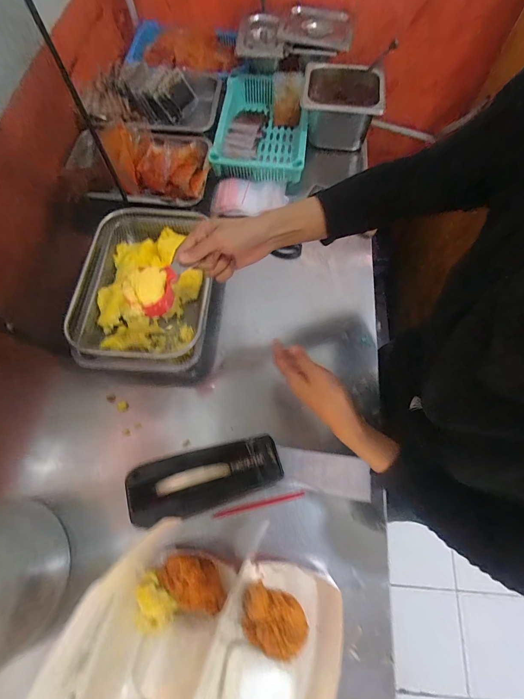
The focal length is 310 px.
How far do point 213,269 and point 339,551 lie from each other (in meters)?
0.43

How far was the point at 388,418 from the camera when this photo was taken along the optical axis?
1.614 feet

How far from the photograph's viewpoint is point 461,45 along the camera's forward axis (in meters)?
0.86

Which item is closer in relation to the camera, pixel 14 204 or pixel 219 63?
pixel 14 204

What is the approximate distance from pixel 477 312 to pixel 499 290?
4.1 centimetres

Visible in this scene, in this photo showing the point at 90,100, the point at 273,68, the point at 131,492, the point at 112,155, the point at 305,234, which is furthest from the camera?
the point at 273,68

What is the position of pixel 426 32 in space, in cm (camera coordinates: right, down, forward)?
(41.2, -78.0, 80.8)

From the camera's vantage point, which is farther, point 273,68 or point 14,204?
point 273,68

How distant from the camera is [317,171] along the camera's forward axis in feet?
2.68

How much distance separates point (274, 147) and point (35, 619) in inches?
39.38

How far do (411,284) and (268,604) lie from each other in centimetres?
49.2

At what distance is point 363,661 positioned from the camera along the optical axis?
0.37 meters

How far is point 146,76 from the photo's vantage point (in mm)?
805

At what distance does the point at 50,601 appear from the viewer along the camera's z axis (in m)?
0.40

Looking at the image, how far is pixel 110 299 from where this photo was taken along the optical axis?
56.3cm

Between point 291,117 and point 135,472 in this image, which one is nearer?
point 135,472

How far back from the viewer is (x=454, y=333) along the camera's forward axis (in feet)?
1.58

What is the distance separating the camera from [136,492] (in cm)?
38.0

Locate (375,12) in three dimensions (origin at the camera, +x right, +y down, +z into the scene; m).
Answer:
(0.345, -1.010, 0.993)

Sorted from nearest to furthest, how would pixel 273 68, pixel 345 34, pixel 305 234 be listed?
pixel 305 234, pixel 273 68, pixel 345 34

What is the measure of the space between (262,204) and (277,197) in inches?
1.63

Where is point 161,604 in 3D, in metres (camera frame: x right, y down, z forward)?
(-0.125, 0.320, 0.377)
